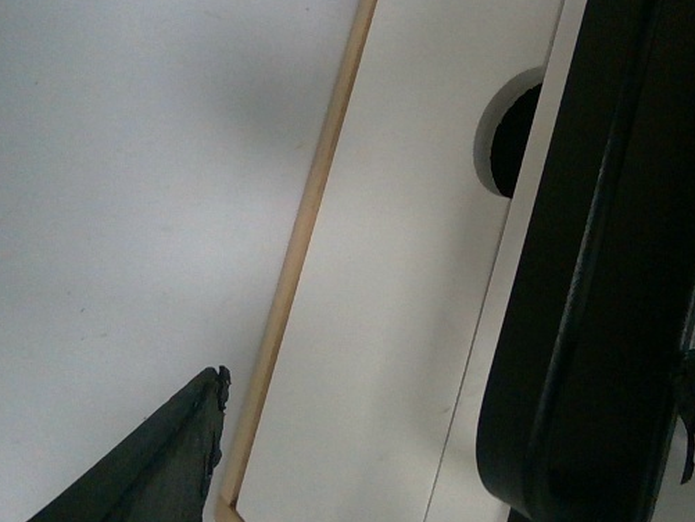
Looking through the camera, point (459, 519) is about 140 millimetres away.
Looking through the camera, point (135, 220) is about 217 millimetres away.
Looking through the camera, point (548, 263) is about 98 millimetres away.
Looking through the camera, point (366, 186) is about 212 millimetres away.
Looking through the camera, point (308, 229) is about 241 millimetres away.
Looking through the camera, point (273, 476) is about 218 millimetres away.
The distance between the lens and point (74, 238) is 206 millimetres.
